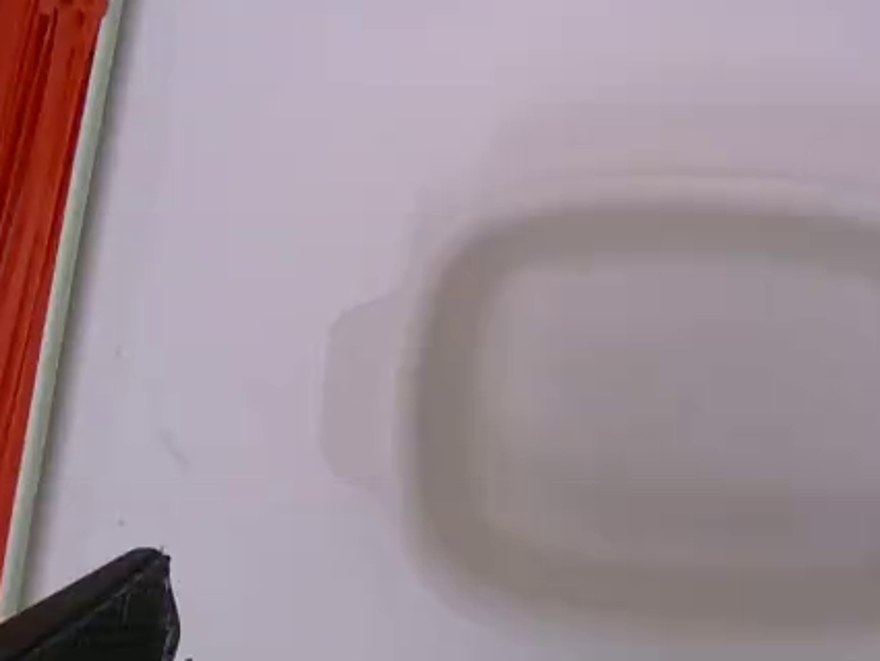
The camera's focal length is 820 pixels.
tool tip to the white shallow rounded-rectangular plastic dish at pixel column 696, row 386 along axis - 17.8 centimetres
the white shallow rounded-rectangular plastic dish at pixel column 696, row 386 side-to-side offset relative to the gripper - 4.6 centimetres to the right
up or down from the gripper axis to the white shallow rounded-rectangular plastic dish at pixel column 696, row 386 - down
